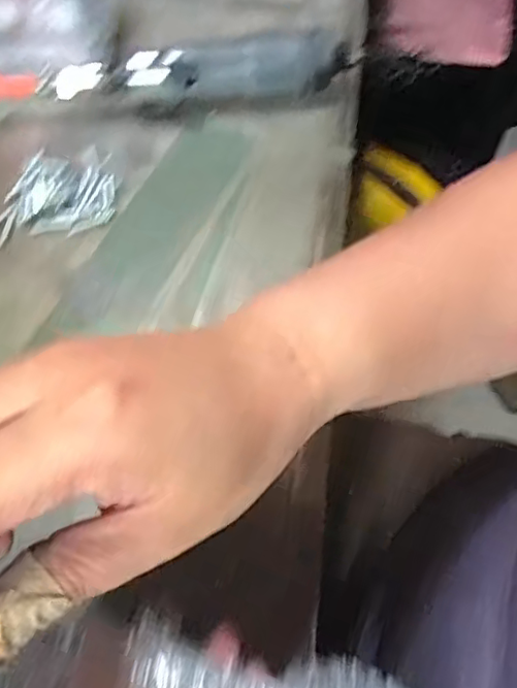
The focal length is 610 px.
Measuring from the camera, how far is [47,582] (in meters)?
0.159

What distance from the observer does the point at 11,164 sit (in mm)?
406

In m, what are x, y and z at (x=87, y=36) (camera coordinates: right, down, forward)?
(-0.122, -0.218, 0.428)

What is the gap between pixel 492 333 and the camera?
0.868 ft

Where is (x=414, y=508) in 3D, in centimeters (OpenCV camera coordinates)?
(11.8, 12.4, 46.6)

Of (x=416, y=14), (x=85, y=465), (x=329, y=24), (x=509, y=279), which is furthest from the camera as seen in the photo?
(x=416, y=14)

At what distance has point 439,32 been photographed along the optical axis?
753 millimetres

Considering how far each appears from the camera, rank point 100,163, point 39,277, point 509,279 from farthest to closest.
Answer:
point 100,163, point 39,277, point 509,279

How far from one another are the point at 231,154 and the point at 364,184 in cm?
48.9

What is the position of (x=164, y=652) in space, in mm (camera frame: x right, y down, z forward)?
(-31, 101, 203)

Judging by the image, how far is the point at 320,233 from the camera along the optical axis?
1.228 feet

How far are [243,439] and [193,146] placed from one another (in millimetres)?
286

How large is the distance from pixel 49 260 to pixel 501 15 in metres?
0.640

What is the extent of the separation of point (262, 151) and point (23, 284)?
0.181m

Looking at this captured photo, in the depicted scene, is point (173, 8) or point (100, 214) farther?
point (173, 8)

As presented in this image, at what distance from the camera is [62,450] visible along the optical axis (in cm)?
14.5

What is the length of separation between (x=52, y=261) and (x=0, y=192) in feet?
0.244

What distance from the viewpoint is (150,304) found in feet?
1.117

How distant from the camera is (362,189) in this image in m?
0.858

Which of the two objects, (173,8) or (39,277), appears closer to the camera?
(39,277)

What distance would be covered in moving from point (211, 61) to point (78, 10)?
0.098 m

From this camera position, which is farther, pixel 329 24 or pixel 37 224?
pixel 329 24

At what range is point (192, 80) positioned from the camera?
40.9 cm
